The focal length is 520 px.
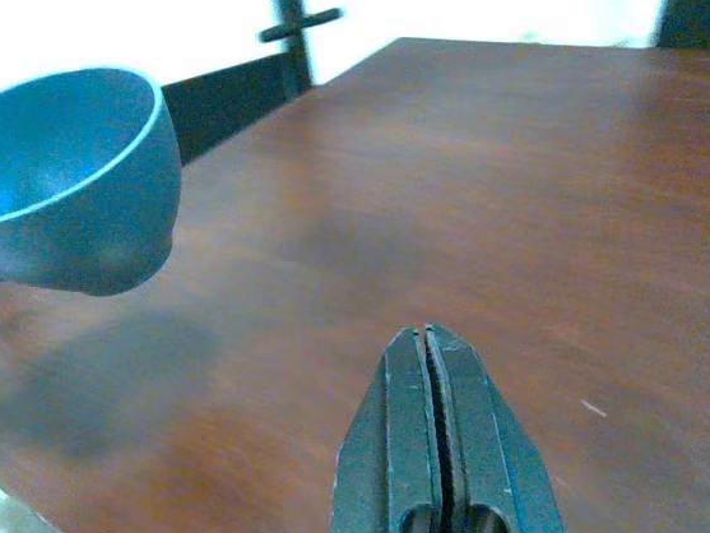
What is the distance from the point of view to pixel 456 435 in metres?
0.074

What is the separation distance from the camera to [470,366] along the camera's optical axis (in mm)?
87

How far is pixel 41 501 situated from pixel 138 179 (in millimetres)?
158

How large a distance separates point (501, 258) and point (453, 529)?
26.8 centimetres

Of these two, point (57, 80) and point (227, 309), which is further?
point (227, 309)

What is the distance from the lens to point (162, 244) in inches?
8.32

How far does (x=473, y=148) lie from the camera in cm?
44.4

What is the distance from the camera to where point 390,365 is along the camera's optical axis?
0.089m

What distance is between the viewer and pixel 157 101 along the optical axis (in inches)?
7.78

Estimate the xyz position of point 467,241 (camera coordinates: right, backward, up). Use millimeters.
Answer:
(73, -338, 16)

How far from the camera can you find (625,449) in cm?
21.0

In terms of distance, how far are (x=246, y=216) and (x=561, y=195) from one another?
0.234 metres

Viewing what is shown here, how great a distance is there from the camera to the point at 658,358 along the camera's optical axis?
0.790 ft

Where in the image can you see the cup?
(65,179)

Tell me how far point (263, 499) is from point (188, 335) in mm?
117

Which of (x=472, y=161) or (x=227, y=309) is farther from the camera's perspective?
(x=472, y=161)

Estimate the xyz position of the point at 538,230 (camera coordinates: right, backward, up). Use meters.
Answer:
(0.120, -0.338, 0.024)

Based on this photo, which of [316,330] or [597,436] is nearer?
[597,436]
